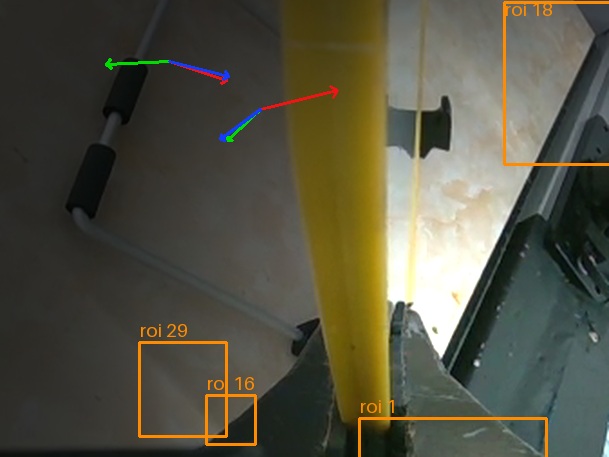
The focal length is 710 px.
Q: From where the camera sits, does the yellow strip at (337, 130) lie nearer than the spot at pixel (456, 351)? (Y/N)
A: Y.
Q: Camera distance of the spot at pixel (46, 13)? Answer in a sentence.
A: The distance between the lens and the spot at pixel (46, 13) is 10.7 inches.
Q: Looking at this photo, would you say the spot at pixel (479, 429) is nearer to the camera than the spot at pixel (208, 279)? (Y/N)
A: Y.
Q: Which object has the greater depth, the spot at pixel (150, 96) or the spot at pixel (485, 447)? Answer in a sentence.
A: In this photo, of the spot at pixel (150, 96) and the spot at pixel (485, 447), the more distant one is the spot at pixel (150, 96).
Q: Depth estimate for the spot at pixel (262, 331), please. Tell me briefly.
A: The spot at pixel (262, 331) sits 11.1 inches from the camera.
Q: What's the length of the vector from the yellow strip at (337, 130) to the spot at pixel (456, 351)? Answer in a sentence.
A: The distance of the yellow strip at (337, 130) from the spot at pixel (456, 351) is about 12.7 inches.
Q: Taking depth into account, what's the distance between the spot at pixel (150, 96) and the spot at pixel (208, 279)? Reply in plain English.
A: Straight-line distance, the spot at pixel (150, 96) to the spot at pixel (208, 279): 3.1 inches.
